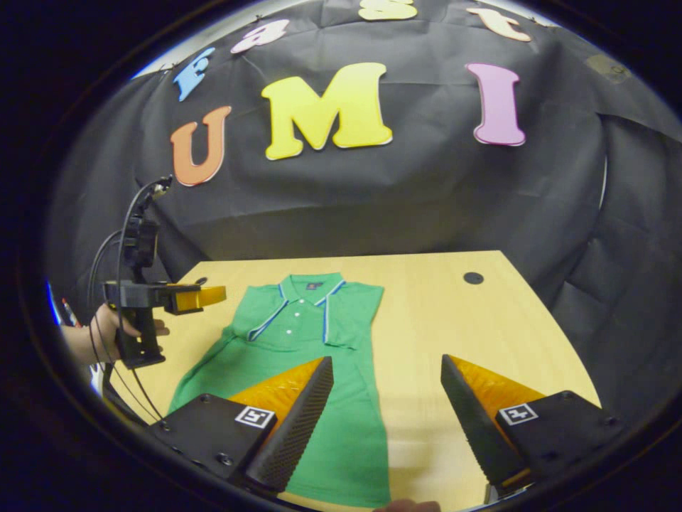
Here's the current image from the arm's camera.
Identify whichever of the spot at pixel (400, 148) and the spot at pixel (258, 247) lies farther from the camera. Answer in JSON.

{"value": "spot at pixel (258, 247)"}

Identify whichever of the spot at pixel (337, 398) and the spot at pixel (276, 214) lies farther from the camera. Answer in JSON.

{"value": "spot at pixel (276, 214)"}

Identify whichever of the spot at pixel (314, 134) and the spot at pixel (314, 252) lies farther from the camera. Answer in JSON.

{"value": "spot at pixel (314, 252)"}

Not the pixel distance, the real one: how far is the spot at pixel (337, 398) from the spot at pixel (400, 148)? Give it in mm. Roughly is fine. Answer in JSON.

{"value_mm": 619}

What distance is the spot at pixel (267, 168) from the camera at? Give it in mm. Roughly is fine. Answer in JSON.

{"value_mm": 600}

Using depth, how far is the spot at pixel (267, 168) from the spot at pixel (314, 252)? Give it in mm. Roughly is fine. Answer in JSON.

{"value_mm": 328}

